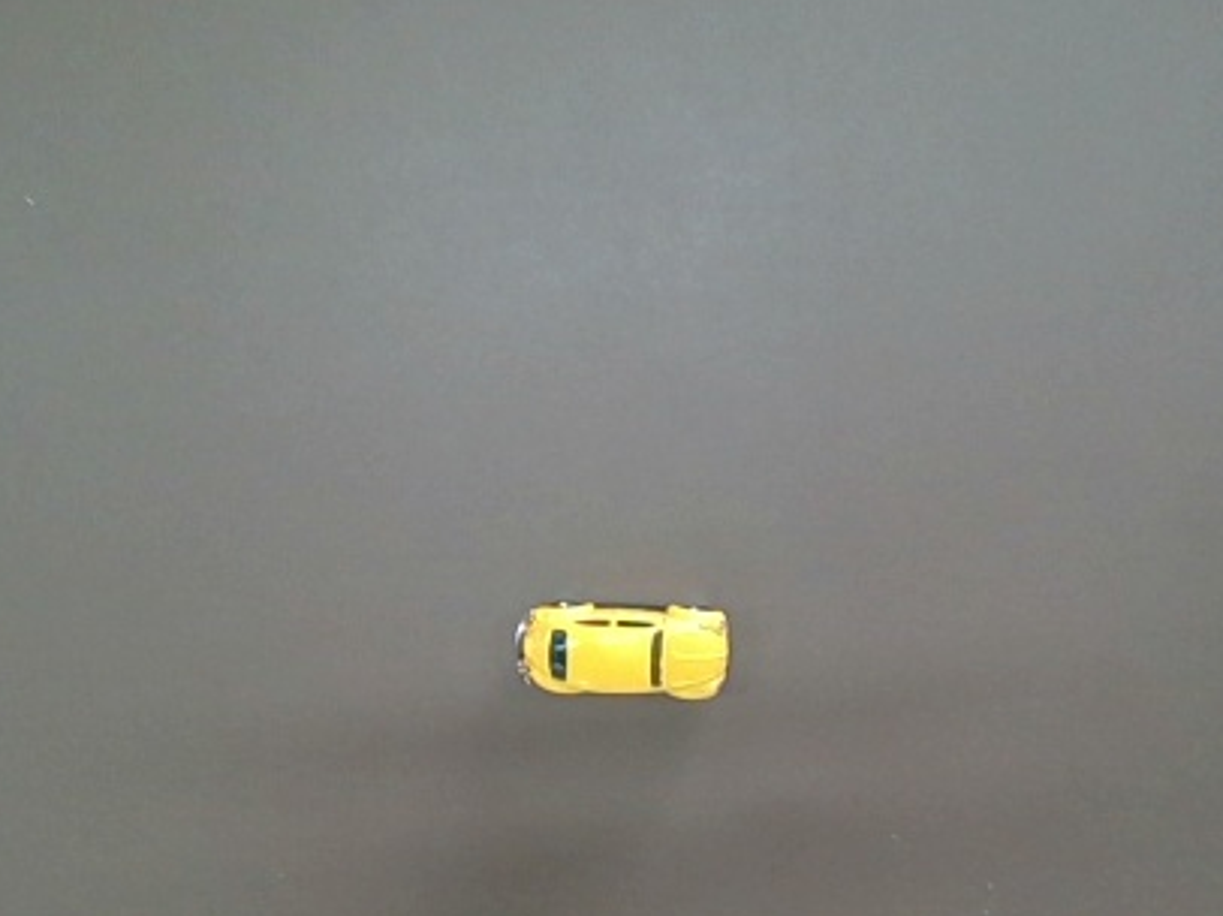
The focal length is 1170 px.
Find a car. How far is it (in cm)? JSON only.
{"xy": [628, 652], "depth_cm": 59.2}
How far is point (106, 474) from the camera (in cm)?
60.8
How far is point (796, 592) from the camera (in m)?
0.618
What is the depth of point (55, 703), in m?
0.631
